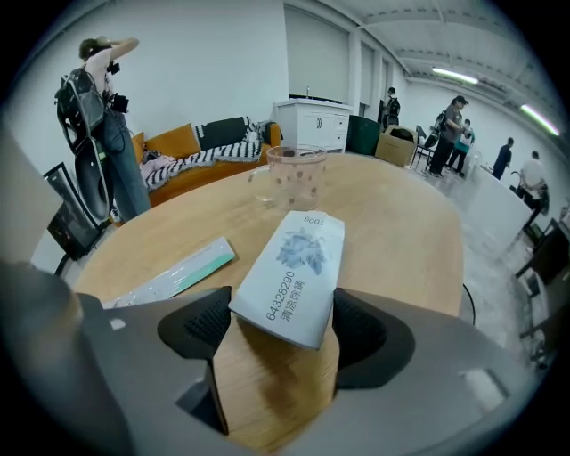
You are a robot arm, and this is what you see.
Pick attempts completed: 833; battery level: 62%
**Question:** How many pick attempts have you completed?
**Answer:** I have completed 833 pick attempts.

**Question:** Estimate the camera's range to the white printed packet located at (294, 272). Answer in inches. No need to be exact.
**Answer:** Approximately 4 inches.

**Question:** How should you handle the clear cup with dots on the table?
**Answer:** I should grip it gently around its sides and keep it upright, since it may be fragile.

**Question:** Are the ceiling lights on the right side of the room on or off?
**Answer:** The ceiling lights on the right are on.

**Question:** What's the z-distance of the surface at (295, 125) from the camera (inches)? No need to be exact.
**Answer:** Approximately 53 inches.

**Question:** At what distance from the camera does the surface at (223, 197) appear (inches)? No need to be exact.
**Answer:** Approximately 10 inches.

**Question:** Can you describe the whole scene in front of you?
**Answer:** I see a round-edged wooden table in a bright, white-walled room, with a clear dotted cup, a printed white carton-like item and a long thin packet on it. Behind the table are an orange sofa with a striped cover and a white cabinet. Several people are standing around the room, including one on the left wearing a backpack.

